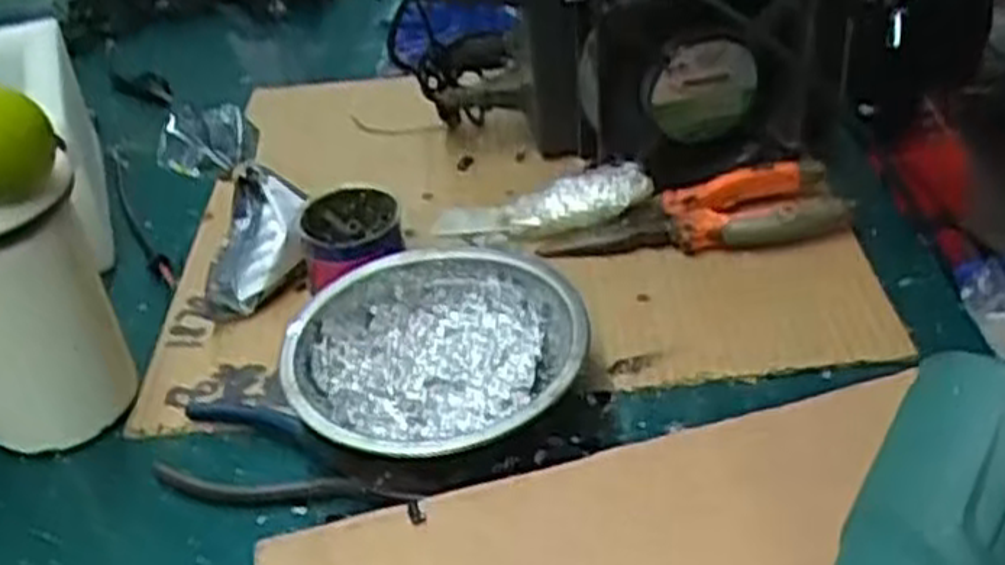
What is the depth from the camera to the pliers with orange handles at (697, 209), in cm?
55.3
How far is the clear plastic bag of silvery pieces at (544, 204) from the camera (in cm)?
57.5
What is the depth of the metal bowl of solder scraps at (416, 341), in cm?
46.5
